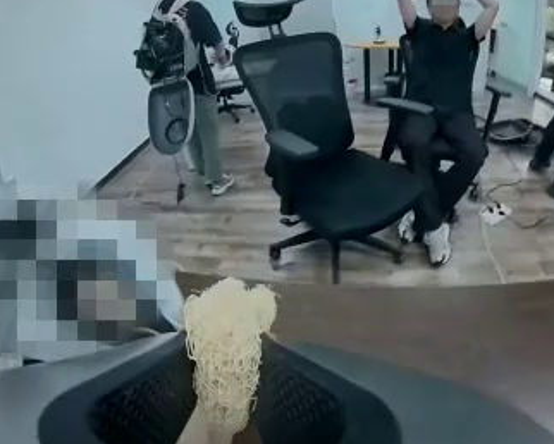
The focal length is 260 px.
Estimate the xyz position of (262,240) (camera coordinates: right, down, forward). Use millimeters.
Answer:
(-81, 102, 1464)

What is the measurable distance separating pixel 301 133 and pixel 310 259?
2.023 feet

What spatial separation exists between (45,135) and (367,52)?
339.1cm

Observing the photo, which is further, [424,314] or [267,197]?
[267,197]

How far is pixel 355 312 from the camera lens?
320 mm

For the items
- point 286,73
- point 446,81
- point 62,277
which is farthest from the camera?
point 446,81

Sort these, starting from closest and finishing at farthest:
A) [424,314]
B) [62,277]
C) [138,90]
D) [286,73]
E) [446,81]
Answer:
[62,277]
[424,314]
[286,73]
[446,81]
[138,90]

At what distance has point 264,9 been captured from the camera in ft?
3.00

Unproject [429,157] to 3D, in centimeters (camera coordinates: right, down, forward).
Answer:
(72.8, -29.4, 115.8)

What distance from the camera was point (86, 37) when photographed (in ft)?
5.52

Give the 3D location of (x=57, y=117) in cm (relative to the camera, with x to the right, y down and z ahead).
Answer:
(-177.2, -85.6, 156.3)

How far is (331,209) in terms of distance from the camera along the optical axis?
0.93 m

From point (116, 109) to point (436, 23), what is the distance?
2757mm

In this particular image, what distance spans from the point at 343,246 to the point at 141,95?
275.0 centimetres

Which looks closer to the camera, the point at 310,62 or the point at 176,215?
the point at 310,62

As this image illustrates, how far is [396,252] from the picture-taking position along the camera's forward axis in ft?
3.99

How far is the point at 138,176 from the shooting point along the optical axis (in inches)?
85.88

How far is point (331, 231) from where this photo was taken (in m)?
0.87

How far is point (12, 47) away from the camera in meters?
1.05

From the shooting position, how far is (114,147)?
7.307 feet

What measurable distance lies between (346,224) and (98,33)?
2.84 meters
